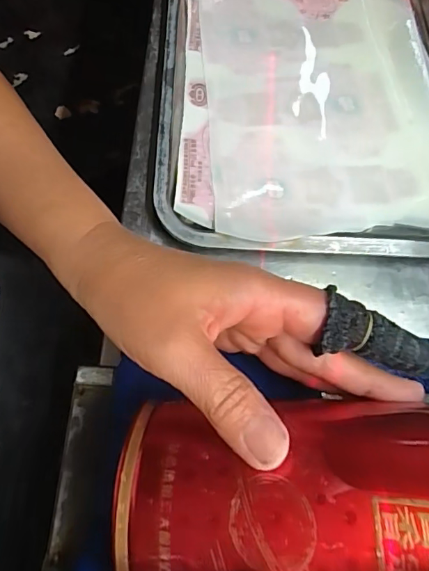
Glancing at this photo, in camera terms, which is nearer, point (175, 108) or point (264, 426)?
point (264, 426)

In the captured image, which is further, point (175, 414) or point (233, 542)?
point (175, 414)

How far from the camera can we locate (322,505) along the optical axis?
187 mm

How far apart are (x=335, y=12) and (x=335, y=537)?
0.407 meters

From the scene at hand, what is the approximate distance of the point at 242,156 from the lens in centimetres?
34.2

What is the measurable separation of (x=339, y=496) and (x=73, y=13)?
0.947m

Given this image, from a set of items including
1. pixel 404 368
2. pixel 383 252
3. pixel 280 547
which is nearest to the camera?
pixel 280 547

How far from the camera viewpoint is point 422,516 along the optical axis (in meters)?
0.181

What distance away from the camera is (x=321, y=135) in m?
0.357

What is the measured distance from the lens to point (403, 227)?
0.341 m

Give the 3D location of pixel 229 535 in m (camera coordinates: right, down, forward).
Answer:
(0.004, 0.085, 0.192)

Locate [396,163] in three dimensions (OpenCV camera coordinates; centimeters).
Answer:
(14.5, -10.1, 35.4)

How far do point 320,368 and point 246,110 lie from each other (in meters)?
0.224

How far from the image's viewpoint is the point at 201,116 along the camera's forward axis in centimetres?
34.6

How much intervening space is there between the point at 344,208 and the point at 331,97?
4.12 inches

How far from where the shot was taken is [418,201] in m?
0.346

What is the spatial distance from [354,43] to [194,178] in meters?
0.210

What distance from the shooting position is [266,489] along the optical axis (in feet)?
0.636

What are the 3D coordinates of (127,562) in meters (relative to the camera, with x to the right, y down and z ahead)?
(-0.037, 0.107, 0.218)

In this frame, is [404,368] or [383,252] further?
[383,252]

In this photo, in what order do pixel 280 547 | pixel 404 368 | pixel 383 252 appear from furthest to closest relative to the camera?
pixel 383 252 > pixel 404 368 > pixel 280 547

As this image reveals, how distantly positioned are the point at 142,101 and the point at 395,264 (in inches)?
9.13

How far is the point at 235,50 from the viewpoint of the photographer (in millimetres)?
365
